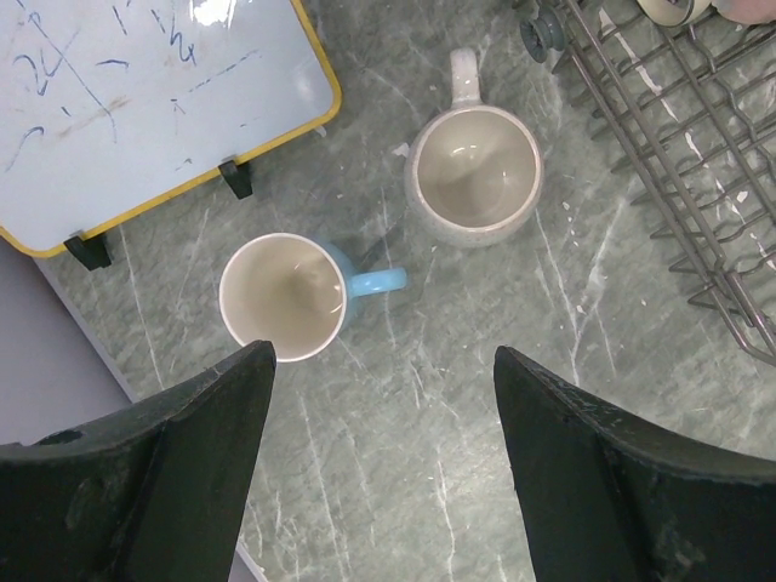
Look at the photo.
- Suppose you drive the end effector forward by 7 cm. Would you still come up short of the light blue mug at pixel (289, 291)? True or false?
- true
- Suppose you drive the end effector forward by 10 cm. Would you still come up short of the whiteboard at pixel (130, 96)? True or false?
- true
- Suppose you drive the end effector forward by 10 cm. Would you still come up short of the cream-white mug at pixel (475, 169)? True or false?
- true
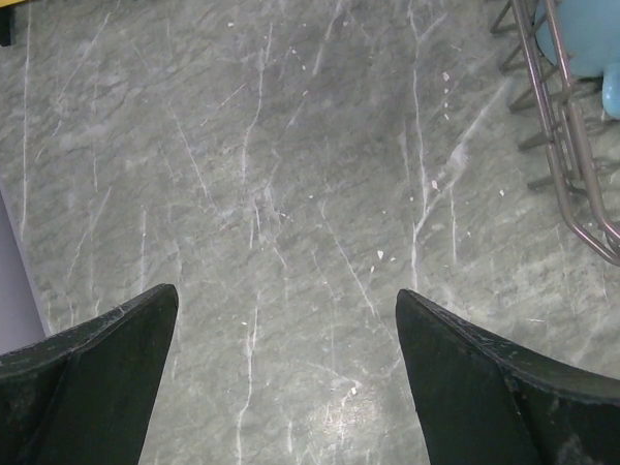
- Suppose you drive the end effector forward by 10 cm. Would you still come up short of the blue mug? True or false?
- true
